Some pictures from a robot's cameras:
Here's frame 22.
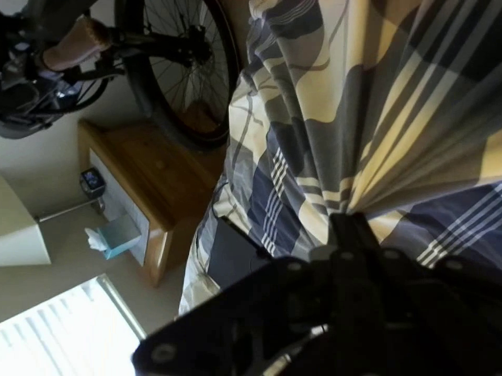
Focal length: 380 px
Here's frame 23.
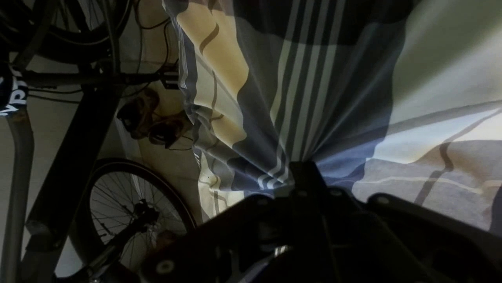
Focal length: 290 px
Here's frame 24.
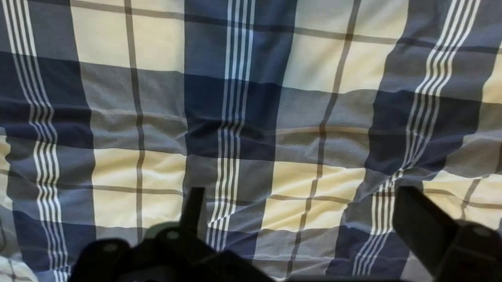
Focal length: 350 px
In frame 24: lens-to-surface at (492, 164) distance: 0.6 m
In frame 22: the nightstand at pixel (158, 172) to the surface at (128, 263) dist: 0.5 m
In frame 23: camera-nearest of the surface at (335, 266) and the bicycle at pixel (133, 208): the surface at (335, 266)
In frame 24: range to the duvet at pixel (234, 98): 0.6 m
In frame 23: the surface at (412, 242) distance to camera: 0.1 m
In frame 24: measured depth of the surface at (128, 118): 0.6 m
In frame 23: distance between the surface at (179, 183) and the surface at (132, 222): 0.3 m
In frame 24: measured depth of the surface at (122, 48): 0.5 m
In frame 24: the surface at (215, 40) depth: 0.5 m
